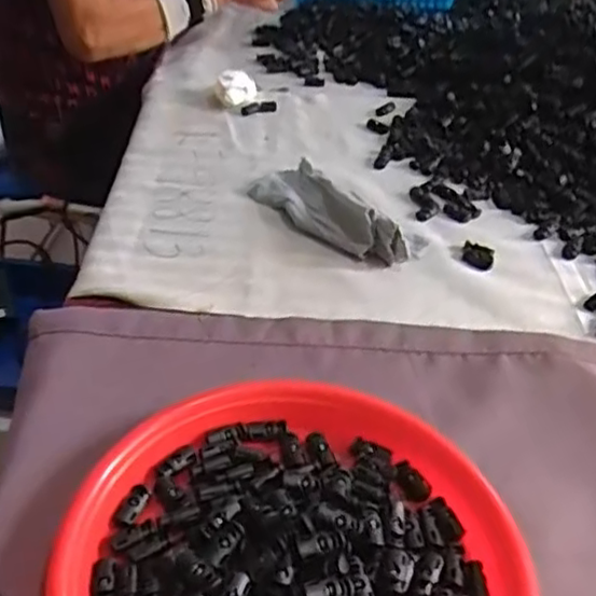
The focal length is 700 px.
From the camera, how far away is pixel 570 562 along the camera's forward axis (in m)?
0.42

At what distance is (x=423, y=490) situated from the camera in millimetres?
447

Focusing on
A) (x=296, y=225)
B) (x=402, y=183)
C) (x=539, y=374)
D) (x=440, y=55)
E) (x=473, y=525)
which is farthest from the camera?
(x=440, y=55)

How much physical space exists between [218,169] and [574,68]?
408 millimetres

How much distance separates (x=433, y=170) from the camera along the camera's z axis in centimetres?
75.8

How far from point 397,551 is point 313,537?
5.0cm

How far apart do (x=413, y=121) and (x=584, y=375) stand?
0.41 m

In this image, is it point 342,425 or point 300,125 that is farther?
point 300,125

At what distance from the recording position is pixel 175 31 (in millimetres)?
958

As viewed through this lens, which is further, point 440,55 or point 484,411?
point 440,55

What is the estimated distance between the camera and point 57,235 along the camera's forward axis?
3.671 ft

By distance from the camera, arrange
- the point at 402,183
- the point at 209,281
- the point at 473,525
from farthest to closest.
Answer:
the point at 402,183 → the point at 209,281 → the point at 473,525

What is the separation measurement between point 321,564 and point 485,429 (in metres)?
0.17

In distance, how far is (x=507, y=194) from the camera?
0.73 metres

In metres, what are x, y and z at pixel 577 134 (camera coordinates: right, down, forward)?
(0.294, -0.173, 0.762)

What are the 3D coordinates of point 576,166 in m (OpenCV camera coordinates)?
(0.287, -0.136, 0.744)

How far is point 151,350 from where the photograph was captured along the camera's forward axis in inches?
21.21

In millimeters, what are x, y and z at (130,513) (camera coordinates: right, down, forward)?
(-101, 130, 415)

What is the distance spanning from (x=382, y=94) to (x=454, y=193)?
0.794 feet

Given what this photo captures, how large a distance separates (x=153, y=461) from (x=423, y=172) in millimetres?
454

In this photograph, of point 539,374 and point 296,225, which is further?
point 296,225

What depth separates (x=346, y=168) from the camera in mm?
762

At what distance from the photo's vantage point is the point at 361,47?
0.99 meters
